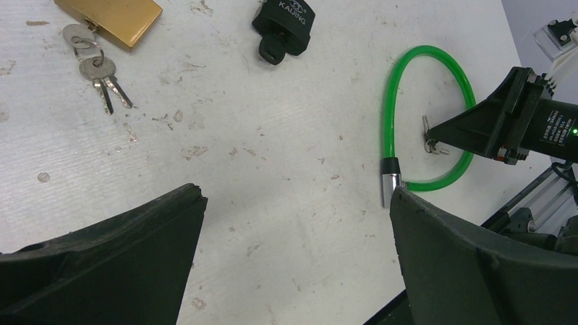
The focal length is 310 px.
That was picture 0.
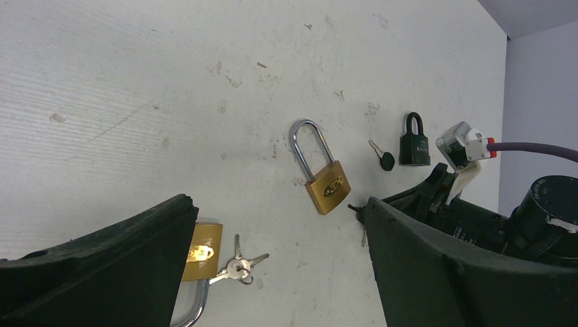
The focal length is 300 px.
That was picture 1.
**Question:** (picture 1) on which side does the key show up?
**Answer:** Right.

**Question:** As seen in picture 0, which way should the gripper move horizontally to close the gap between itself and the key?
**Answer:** Left.

